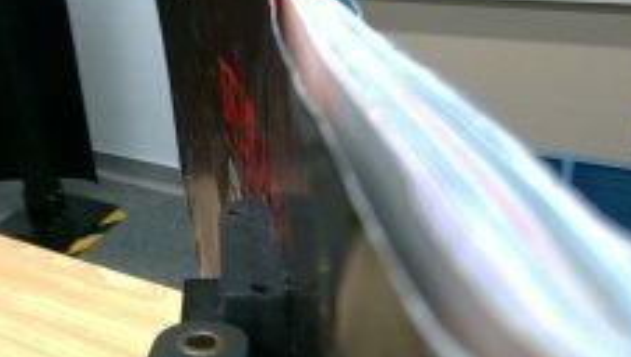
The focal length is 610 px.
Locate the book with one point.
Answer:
(420, 218)

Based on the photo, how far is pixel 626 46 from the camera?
4.237 ft

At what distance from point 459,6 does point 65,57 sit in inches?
38.88

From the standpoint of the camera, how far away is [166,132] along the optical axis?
1883mm

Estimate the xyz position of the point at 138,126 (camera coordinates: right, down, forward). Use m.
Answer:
(-0.575, -0.168, 1.913)

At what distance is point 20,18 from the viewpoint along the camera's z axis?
1.52 meters

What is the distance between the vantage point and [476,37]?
138.6 cm

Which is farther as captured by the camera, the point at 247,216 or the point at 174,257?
the point at 174,257

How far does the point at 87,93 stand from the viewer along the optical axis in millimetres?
1924

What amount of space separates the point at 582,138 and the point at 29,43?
4.503ft

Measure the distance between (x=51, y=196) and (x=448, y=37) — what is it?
1200mm

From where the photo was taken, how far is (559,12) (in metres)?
1.30

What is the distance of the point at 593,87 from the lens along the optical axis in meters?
1.35

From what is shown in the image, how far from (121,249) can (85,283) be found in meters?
1.10

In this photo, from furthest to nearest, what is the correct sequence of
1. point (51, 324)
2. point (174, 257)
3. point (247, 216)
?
point (174, 257) → point (51, 324) → point (247, 216)

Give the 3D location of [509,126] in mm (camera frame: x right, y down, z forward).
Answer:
(430, -115, 1455)

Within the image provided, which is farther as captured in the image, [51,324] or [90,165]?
[90,165]

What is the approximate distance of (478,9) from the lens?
1.36 meters
